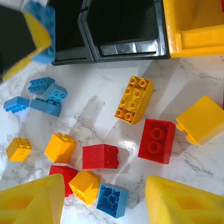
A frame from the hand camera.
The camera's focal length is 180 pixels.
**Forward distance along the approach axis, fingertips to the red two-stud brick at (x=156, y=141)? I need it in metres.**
0.113 m

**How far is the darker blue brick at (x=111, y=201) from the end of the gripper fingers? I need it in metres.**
0.162 m

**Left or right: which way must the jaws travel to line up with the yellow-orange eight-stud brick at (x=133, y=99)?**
right

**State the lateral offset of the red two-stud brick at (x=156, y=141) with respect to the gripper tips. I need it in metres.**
0.060 m right

